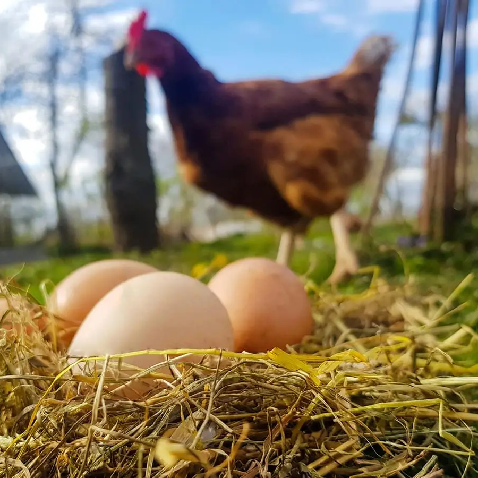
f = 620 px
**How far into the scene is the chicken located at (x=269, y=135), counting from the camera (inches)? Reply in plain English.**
29 inches or so.

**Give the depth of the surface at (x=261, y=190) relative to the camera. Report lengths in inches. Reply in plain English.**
Estimated at 30 inches.

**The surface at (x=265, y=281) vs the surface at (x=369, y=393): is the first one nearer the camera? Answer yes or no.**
No

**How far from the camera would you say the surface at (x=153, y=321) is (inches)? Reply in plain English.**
Close to 16 inches.

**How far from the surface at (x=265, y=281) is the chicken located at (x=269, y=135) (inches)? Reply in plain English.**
Around 13 inches.

